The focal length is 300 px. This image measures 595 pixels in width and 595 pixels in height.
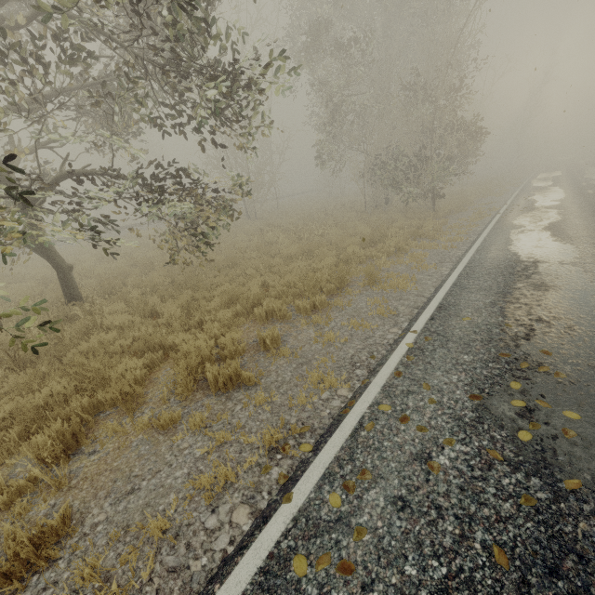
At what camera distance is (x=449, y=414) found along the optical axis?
11.3 feet

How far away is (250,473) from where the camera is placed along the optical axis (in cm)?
327

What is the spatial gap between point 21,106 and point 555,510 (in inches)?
475

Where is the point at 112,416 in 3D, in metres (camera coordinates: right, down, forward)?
(-2.76, 1.77, 4.45)

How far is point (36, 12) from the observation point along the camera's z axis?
5836 millimetres

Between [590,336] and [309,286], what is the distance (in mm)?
5183

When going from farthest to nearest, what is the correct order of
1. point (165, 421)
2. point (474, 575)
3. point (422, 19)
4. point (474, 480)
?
point (422, 19), point (165, 421), point (474, 480), point (474, 575)

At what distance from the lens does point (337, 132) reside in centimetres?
2220

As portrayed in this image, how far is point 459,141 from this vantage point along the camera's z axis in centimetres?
1672

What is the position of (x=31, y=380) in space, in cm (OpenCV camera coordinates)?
(-438, 137, 489)

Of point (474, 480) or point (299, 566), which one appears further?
point (474, 480)

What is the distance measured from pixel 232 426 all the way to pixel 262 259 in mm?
7536

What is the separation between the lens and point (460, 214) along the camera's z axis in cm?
1673

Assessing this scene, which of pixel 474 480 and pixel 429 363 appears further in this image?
pixel 429 363

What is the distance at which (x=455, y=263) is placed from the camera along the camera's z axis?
8852 millimetres

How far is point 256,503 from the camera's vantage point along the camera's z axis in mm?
2926

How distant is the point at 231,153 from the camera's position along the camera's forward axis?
22.5m

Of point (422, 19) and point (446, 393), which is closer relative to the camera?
point (446, 393)

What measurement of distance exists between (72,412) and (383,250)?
950 centimetres

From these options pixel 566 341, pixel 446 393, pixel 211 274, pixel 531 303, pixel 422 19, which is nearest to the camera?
pixel 446 393

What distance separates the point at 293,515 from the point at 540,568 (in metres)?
1.82

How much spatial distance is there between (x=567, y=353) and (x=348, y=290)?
14.6 ft

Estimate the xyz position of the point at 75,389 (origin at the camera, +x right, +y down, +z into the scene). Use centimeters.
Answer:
(-380, 157, 509)
